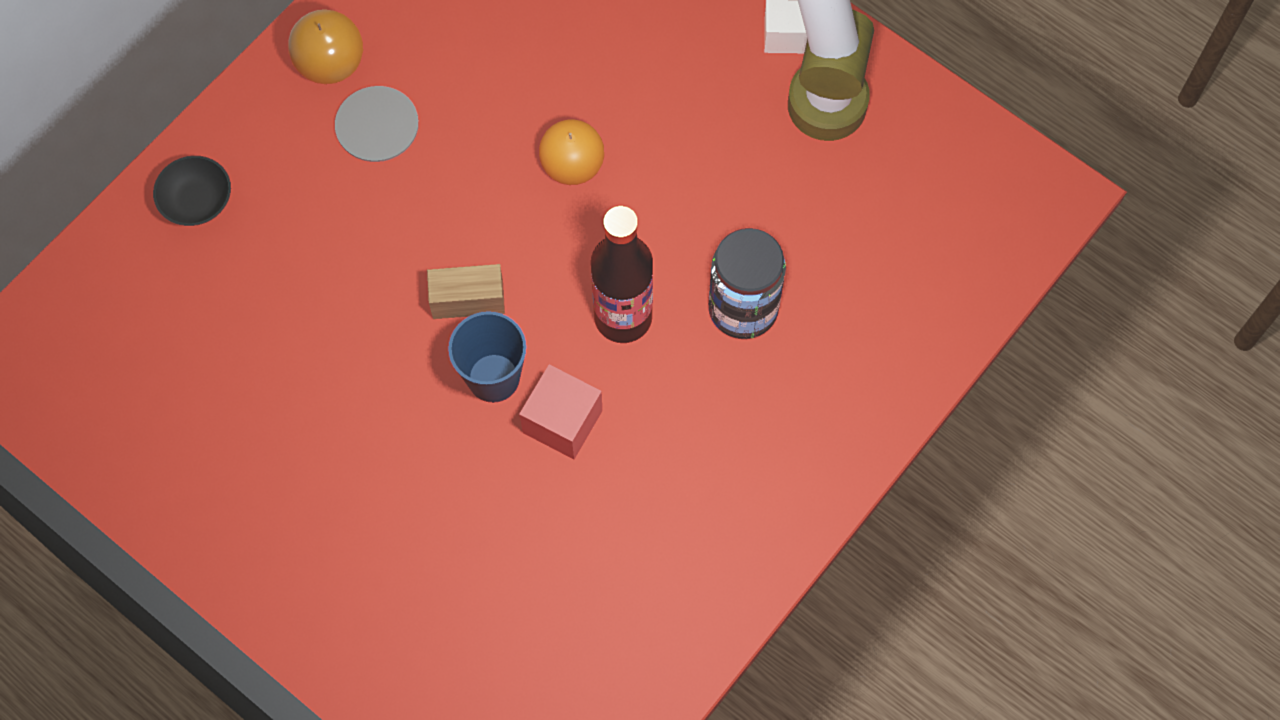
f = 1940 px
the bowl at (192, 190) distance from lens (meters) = 2.03
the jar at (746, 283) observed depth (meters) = 1.86
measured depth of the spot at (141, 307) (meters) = 1.99
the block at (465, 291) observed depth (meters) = 1.95
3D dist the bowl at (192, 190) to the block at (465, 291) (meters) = 0.32
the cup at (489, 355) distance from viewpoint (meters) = 1.97
